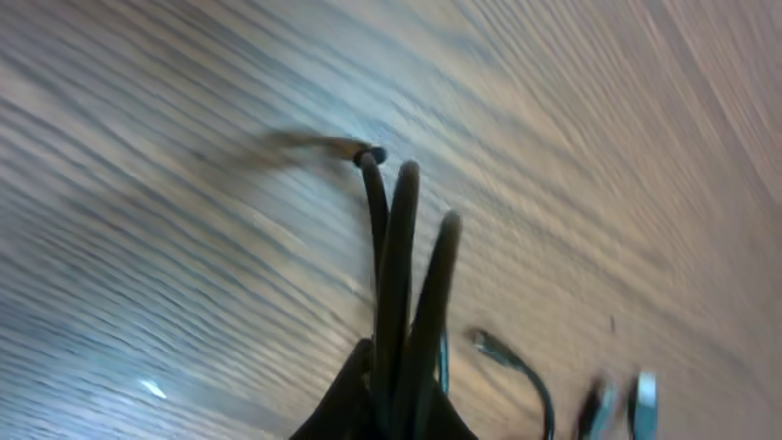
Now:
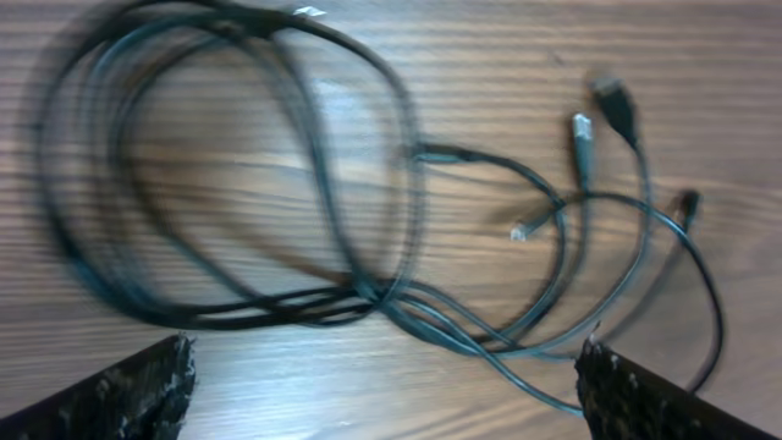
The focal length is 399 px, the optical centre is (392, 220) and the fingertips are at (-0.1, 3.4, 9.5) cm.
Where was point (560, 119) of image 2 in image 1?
[590, 376]
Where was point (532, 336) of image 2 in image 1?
out of view
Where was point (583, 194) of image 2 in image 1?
out of view
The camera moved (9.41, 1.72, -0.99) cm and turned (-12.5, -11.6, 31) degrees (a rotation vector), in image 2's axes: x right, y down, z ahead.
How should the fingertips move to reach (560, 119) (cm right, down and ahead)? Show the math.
Same point in image 1: (590, 376)
Lens distortion: small
With the camera's turn undone = (590, 376) rotated by (12.5, 11.6, -31) degrees = (729, 143)
Disparity in x = 729 − 560 = 169 px
Pixels from centre = 729 − 392 = 337 px
Depth = (focal length × move right − pixels from centre × move ahead) / disparity = (399 × 9.41 − 337 × (-0.99)) / 169 = (3754.59 − (-333.63)) / 169 = 4088.22 / 169 = 24.2 cm
Right of the camera = (x − centre x) × depth / focal length = (560 − 392) × 24.2 / 399 = 10.2 cm
Down from the camera = (y − centre y) × depth / focal length = (119 − 220) × 24.2 / 399 = -6.1 cm
From the fingertips = (right, down, depth) − fingertips = (10.2, -6.1, 24.2) − (-0.1, 3.4, 9.5) = (10.3, -9.5, 14.7) cm
Between the fingers? no
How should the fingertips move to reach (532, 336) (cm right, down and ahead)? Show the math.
Same point in image 1: out of view, so can't triangulate
Estimated depth ≈ 27.3 cm
Right of the camera = (x − centre x) × depth / focal length = (532 − 392) × 27.3 / 399 = 9.6 cm
Down from the camera = (y − centre y) × depth / focal length = (336 − 220) × 27.3 / 399 = 7.9 cm
From the fingertips = (right, down, depth) − fingertips = (9.6, 7.9, 27.3) − (-0.1, 3.4, 9.5) = (9.7, 4.5, 17.8) cm
Between the fingers? no
